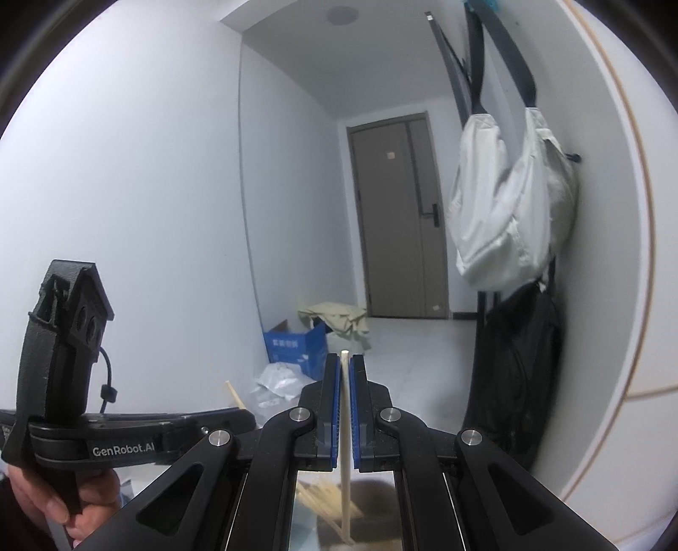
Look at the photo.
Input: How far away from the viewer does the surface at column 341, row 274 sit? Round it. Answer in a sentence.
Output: The z-distance from the camera to the surface at column 341, row 274 is 242 centimeters.
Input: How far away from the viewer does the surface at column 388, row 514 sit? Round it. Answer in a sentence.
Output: The z-distance from the camera to the surface at column 388, row 514 is 22 centimeters.
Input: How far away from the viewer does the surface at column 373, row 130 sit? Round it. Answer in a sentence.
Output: The z-distance from the camera to the surface at column 373, row 130 is 226 centimeters.
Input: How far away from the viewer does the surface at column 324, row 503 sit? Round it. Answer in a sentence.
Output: The z-distance from the camera to the surface at column 324, row 503 is 23 centimeters.
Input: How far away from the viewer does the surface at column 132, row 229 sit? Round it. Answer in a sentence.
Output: The z-distance from the camera to the surface at column 132, row 229 is 76 centimeters.
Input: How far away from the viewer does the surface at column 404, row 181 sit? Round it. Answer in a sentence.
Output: The z-distance from the camera to the surface at column 404, row 181 is 229 centimeters.
